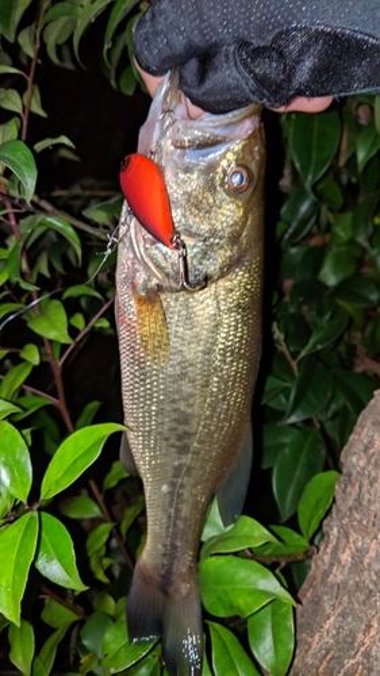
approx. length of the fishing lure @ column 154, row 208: 0.075 m
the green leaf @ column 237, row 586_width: 0.031 m
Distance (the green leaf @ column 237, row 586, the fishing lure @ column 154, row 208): 0.208 m
